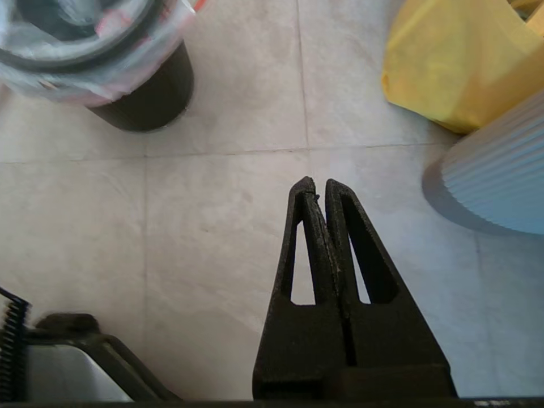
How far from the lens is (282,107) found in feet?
2.306

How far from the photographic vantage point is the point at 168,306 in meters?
0.649

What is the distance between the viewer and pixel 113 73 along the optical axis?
45.5cm

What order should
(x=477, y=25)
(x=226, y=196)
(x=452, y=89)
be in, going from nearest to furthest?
1. (x=477, y=25)
2. (x=452, y=89)
3. (x=226, y=196)

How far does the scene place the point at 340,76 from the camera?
708 millimetres

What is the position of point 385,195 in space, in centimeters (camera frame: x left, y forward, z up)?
(-21.3, 67.4, 1.7)

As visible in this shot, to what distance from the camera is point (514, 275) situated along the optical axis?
646 mm

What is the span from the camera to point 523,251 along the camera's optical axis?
2.140 ft

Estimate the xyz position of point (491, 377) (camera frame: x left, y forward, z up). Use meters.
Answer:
(-0.389, 0.618, -0.308)

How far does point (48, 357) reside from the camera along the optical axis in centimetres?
39.7

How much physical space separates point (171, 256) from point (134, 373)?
0.848 feet

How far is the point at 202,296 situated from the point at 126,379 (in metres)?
0.247

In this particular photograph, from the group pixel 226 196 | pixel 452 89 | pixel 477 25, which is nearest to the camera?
pixel 477 25

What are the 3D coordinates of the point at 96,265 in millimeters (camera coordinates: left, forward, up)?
(308, 663, -108)

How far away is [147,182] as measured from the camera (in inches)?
27.01

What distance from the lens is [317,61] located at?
71.3 cm

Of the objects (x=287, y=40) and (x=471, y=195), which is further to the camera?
(x=287, y=40)

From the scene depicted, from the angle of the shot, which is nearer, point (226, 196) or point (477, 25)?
point (477, 25)

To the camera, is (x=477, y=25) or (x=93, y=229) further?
(x=93, y=229)

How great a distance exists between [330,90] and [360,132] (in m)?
0.102

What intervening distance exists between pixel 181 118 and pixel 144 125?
0.071 meters

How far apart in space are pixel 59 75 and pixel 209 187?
30.5cm

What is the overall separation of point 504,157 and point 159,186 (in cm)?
55.3
